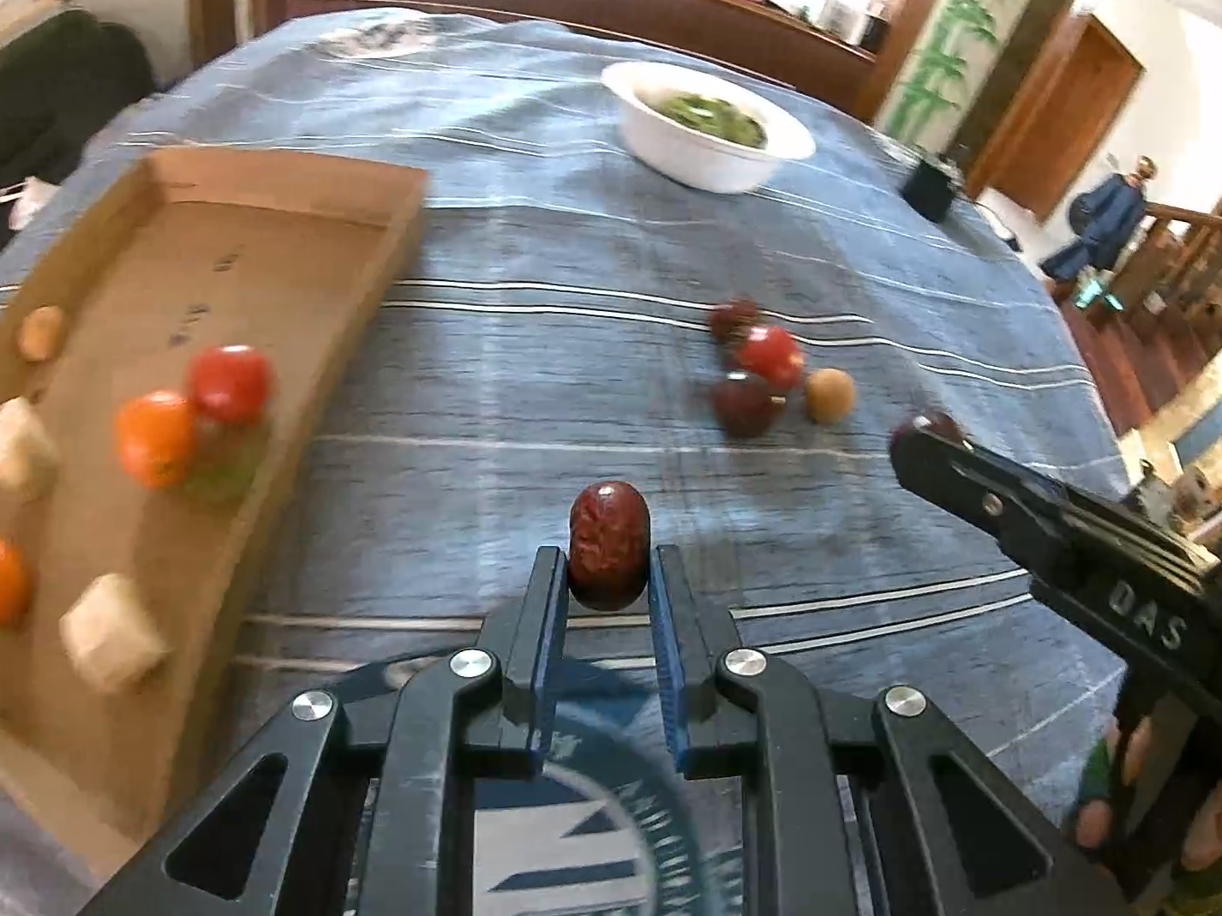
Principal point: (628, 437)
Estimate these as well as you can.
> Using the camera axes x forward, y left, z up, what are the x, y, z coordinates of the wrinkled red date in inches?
(4.6, 0.0, -1.2)
